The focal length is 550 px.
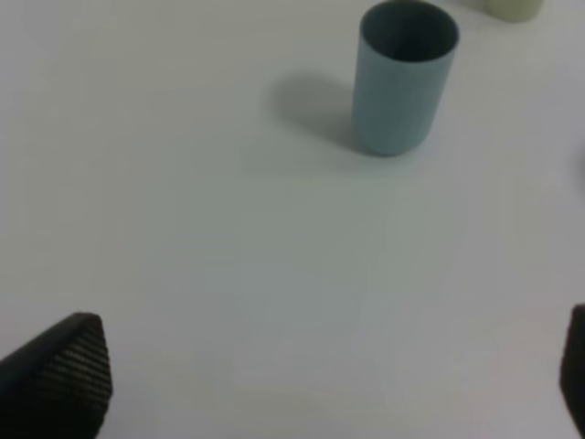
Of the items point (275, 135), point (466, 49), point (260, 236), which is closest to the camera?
point (260, 236)

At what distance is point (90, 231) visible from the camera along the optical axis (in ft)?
1.25

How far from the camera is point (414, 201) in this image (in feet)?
1.30

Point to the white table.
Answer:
(229, 239)

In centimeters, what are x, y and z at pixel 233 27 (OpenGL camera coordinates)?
(-5.5, 17.8, -52.7)

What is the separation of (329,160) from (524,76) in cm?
19.8

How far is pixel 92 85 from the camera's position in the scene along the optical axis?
1.564 ft

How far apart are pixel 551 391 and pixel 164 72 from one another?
381 mm

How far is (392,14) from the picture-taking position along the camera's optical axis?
0.39 meters

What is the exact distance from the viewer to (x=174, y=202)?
1.300 ft

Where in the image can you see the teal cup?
(405,79)

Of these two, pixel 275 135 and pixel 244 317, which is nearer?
pixel 244 317

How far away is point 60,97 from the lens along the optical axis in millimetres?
467

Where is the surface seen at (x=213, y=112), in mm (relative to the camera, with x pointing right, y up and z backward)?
(-64, 86, -457)

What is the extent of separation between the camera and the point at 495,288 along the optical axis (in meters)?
0.35

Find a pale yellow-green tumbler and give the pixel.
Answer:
(512, 6)

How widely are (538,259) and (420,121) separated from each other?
0.402ft

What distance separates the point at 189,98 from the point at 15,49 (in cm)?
17.7

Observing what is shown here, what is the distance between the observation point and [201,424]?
297mm

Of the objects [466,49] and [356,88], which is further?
[466,49]
